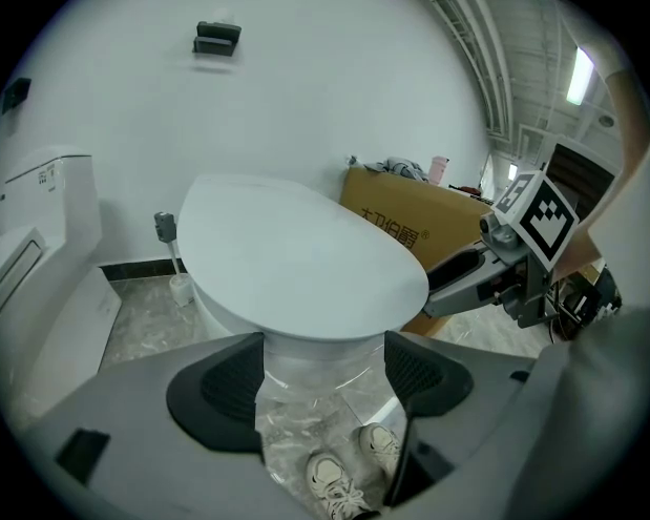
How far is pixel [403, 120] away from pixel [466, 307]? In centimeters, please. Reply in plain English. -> Best guess: 134.9 centimeters.
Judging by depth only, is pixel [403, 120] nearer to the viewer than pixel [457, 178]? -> yes
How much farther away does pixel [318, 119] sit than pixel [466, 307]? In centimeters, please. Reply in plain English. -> Estimated 50.8 centimeters.
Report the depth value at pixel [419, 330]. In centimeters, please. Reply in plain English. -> Its depth is about 61.2 centimeters.
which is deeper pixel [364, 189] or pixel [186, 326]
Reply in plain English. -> Pixel [364, 189] is the farther one.
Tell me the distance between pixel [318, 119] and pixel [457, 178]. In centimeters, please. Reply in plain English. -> 231.8 centimeters or so.
